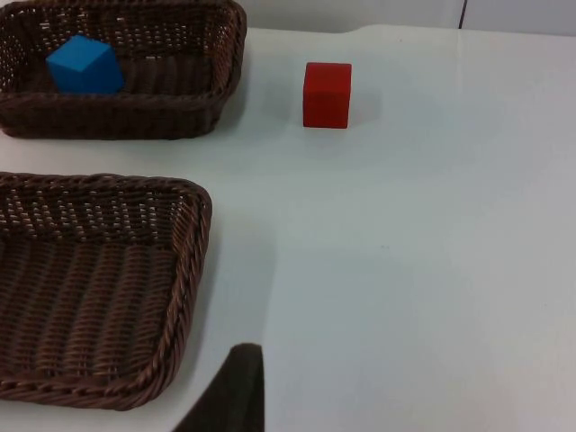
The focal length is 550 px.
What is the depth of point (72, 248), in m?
0.49
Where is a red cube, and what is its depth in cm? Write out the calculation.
Location: (327, 93)
Edge pixels: (325, 128), (328, 63)
Apparent size = √((328 - 325)² + (128 - 63)²) = 65 px
Actual size ≈ 6.7 cm
Depth = focal length × actual size / apparent size = 550 × 6.7 / 65 = 56.7 cm
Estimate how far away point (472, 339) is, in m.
0.43
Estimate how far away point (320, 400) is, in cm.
40.1
